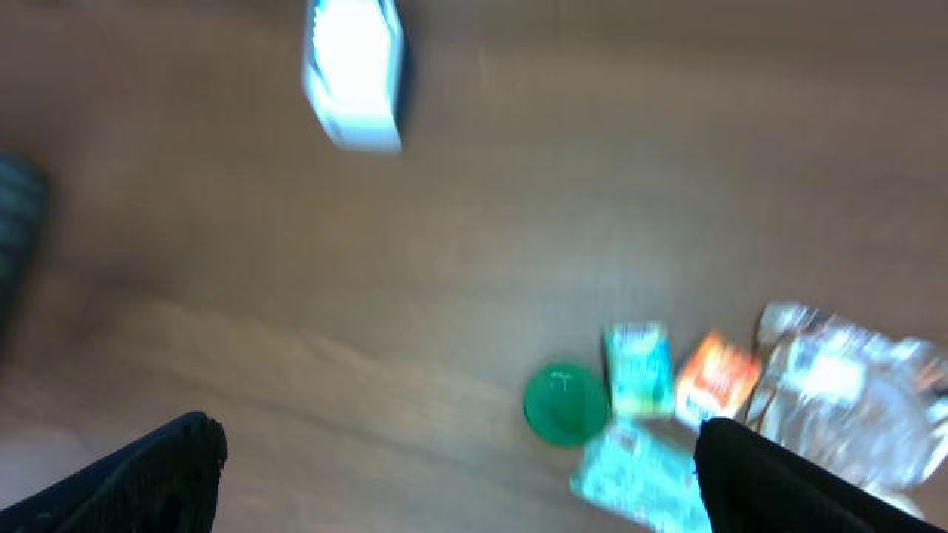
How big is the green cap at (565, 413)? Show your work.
Real size ≈ 6.1 cm
Opposite edges: (565, 363), (565, 446)
Apparent size = 446 − 363 = 83 px
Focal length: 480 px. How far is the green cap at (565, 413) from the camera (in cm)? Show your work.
Distance from the camera = focal length × real size / apparent size = 480 × 6.1 / 83 = 35.3 cm
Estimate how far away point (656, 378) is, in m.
0.40
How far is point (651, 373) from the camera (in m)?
0.40
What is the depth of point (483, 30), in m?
0.54
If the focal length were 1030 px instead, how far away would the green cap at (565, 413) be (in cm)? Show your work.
Distance from the camera = focal length × real size / apparent size = 1030 × 6.1 / 83 = 75.7 cm
